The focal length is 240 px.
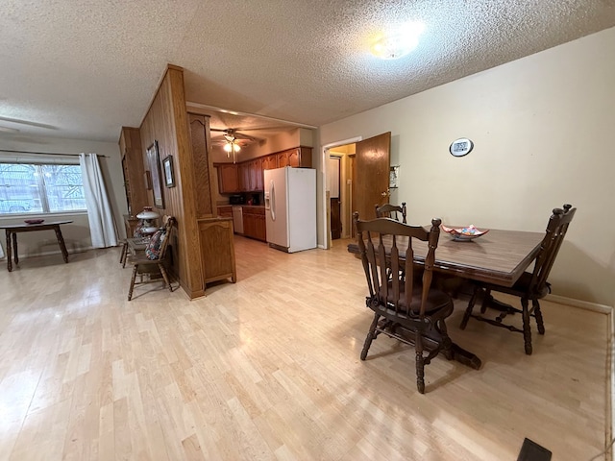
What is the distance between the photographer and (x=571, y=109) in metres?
2.22

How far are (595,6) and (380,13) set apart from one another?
154cm

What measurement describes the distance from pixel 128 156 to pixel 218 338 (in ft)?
14.6

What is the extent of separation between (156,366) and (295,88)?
10.2ft

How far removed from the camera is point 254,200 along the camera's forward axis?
21.9 ft

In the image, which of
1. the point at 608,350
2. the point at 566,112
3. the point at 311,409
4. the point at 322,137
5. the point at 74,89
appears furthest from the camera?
the point at 322,137

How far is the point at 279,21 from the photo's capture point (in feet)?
5.92

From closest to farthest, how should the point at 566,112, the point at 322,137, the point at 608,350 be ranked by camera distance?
the point at 608,350, the point at 566,112, the point at 322,137

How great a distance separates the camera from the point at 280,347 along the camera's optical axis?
182cm

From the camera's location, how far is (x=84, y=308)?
2508mm

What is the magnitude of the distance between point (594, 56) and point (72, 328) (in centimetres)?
509

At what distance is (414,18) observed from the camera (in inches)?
72.0

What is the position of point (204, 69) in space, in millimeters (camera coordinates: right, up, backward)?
(-1049, 1635, -2471)

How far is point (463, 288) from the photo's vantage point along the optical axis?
2.34 meters

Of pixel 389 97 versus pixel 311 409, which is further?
pixel 389 97

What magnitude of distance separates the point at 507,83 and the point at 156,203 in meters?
4.94

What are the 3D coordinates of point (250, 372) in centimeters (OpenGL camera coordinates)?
(-37, -92, -158)

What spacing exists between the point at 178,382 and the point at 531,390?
2.07 metres

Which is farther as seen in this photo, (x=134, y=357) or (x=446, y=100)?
(x=446, y=100)

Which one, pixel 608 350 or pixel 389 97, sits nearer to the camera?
pixel 608 350

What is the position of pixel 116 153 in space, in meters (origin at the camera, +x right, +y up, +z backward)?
(-4.42, 1.79, -5.63)

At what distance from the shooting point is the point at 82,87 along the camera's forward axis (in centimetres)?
280

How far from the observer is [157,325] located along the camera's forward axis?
7.11 feet
